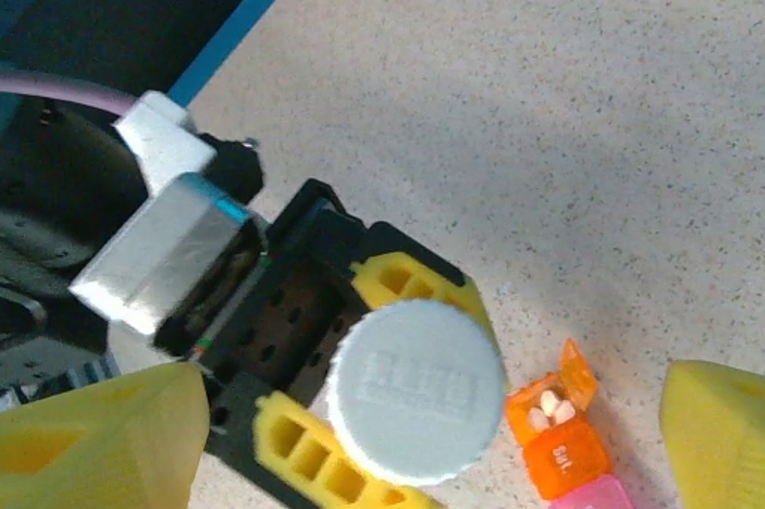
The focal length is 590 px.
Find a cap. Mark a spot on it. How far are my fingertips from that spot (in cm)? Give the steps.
Where the fingertips would meet: at (432, 391), depth ≈ 9.3 cm
Cap: at (416, 378), depth ≈ 13.0 cm
Forward = object depth - fingertip depth = 13.0 - 9.3 = 3.7 cm
Right of the fingertips ≈ -0.3 cm
Down from the fingertips ≈ 1.1 cm
Distance = sqrt(forward^2 + right^2 + down^2) = sqrt(3.7^2 + (-0.3)^2 + 1.1^2) = 3.9 cm
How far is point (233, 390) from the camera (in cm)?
18.6
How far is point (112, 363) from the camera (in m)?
0.533
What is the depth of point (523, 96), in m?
0.449
